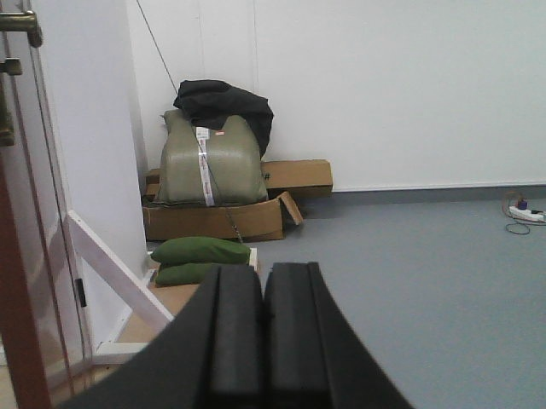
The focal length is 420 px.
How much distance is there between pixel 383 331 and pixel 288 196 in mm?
1135

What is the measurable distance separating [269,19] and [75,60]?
1.55m

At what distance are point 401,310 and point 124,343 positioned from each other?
3.626ft

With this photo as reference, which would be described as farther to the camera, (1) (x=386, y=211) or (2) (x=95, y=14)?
(1) (x=386, y=211)

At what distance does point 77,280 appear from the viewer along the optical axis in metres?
1.40

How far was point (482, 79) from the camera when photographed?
273.9 centimetres

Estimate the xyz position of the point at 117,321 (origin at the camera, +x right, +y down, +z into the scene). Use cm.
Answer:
(-58.6, 54.6, 170.7)

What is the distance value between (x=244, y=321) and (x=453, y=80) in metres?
3.01

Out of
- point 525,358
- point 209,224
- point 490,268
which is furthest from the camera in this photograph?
point 209,224

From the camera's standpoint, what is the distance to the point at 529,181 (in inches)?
115.85

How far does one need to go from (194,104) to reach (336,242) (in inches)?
46.50

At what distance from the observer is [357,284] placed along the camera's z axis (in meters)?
1.99

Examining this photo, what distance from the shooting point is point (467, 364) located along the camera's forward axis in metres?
1.45

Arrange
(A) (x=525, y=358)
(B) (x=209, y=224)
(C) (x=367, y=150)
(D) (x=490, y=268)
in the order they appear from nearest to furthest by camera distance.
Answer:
(A) (x=525, y=358), (D) (x=490, y=268), (B) (x=209, y=224), (C) (x=367, y=150)

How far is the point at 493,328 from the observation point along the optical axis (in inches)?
64.11

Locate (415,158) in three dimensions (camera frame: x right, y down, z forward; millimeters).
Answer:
(1038, -184, 2913)

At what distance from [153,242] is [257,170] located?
77.6 centimetres

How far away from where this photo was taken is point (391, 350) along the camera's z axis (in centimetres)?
153.1

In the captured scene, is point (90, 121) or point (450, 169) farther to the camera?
point (450, 169)

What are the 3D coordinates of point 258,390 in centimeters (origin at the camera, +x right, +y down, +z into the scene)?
(-0.1, 3.7, 7.6)

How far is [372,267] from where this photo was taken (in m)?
2.13

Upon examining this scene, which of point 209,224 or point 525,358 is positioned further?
point 209,224

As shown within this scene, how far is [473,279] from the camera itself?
1985 millimetres
